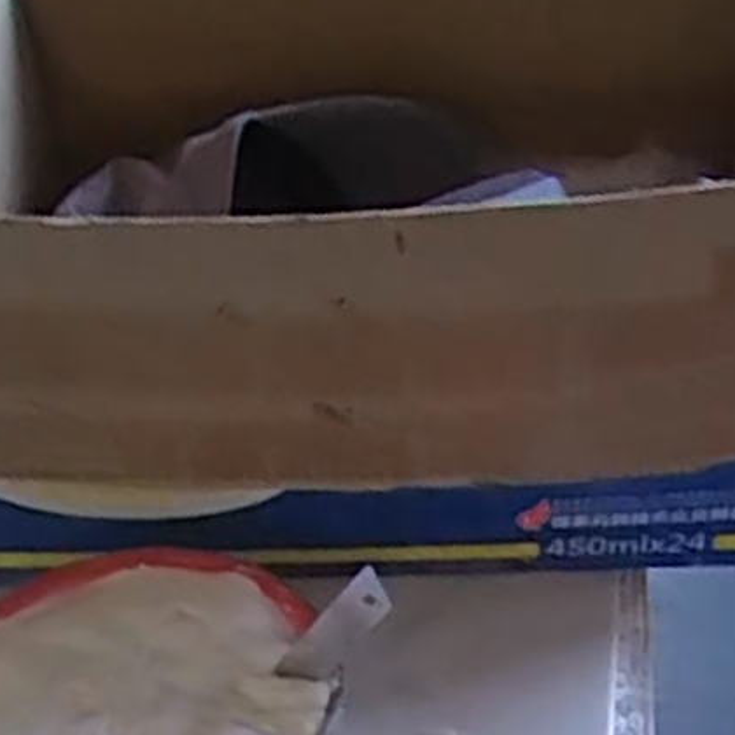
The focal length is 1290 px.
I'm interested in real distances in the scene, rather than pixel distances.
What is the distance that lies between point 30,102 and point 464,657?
1.252ft

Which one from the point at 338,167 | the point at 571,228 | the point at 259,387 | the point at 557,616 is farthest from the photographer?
the point at 338,167

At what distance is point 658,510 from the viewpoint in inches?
22.62

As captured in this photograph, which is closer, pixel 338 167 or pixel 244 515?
pixel 244 515

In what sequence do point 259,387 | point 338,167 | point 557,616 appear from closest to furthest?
point 259,387 < point 557,616 < point 338,167

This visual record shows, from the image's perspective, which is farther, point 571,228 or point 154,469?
point 154,469

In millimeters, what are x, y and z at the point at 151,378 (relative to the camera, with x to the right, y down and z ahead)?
(-90, 5, 537)

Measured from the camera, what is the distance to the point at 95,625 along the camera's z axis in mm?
526

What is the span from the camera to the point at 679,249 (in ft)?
1.59

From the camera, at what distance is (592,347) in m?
0.51

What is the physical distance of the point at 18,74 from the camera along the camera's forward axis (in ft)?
2.32

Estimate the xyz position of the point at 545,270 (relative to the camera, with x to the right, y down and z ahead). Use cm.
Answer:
(6.7, -3.7, 49.1)

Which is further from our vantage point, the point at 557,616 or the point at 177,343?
the point at 557,616

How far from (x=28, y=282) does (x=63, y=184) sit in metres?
0.23

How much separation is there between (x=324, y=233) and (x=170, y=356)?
9.0 cm

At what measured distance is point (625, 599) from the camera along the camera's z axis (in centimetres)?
59.8

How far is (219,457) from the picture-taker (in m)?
0.56

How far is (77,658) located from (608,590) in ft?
0.81

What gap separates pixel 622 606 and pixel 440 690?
0.10m

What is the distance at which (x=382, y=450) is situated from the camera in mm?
555

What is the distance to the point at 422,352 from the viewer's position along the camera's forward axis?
1.703 feet

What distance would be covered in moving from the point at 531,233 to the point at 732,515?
0.18 m

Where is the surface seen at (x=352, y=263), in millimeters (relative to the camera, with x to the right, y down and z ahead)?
(-6, -39, 492)
